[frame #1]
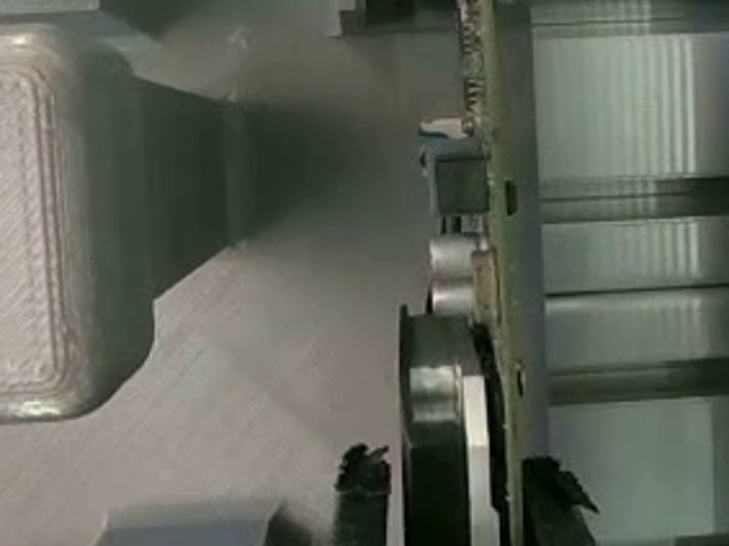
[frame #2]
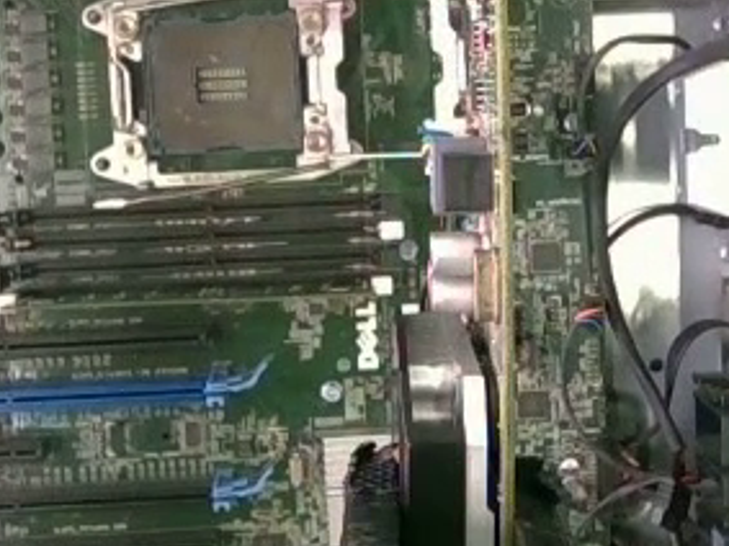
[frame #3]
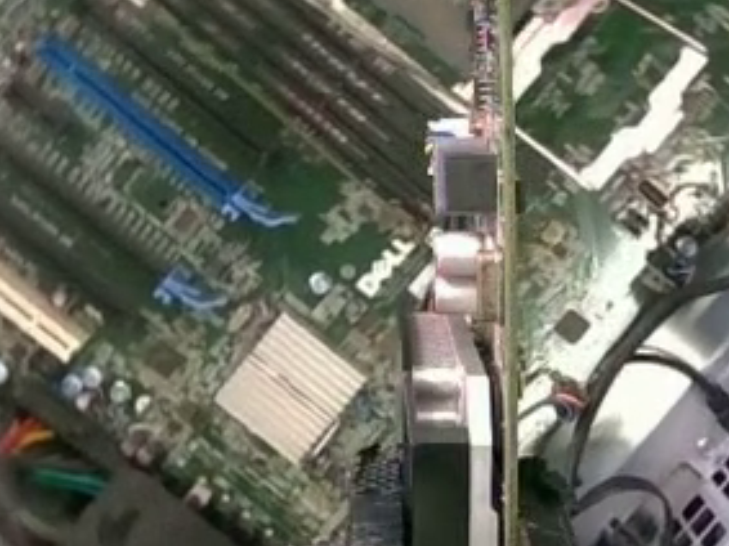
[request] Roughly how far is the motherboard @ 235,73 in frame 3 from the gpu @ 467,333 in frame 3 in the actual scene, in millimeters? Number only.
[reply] 239
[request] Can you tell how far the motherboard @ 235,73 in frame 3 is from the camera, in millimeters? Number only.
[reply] 368
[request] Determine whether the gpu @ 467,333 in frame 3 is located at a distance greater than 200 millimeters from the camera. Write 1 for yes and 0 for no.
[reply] 0
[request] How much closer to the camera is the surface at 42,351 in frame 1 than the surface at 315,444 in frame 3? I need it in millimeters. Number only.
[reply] 325
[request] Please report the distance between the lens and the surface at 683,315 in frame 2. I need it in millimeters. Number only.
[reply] 414
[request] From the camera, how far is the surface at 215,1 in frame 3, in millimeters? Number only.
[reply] 372
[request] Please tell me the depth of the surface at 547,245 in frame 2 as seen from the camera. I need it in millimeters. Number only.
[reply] 394
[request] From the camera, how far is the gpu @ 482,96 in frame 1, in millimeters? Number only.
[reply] 136
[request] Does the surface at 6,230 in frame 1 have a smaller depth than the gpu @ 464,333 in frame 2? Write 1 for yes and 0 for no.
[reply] 1
